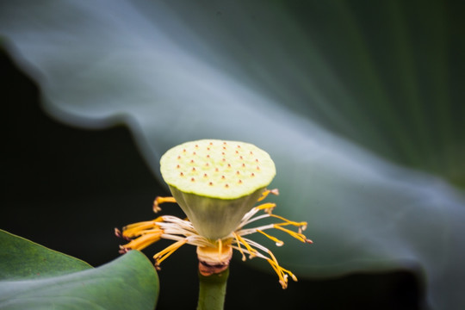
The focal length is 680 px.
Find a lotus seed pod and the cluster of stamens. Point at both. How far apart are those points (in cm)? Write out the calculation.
Lotus seed pod: pixel (216, 182), depth ≈ 27.8 cm
Cluster of stamens: pixel (220, 244), depth ≈ 29.5 cm
Offset across the image ≈ 2.8 cm
Depth offset = 29.5 - 27.8 = 1.7 cm
Straight-line distance = sqrt(offset across the image^2 + depth offset^2) = sqrt(2.8^2 + 1.7^2) = 3.3 cm
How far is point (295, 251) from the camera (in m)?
0.42
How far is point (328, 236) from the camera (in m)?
0.42
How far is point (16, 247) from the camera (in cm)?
28.7
